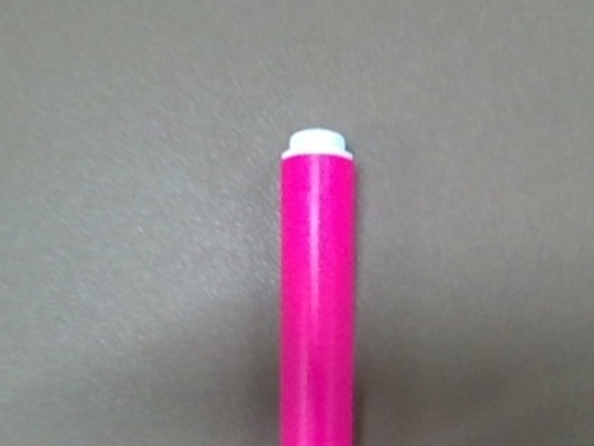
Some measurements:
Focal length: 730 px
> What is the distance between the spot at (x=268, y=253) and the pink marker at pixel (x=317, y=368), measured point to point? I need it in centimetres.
3.0 cm
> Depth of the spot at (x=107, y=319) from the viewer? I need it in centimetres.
15.7 cm
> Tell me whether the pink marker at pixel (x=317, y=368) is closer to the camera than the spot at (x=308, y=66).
Yep
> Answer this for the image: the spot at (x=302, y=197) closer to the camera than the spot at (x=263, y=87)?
Yep
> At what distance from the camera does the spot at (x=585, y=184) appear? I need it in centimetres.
15.5 cm
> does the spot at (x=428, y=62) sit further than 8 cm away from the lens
Yep
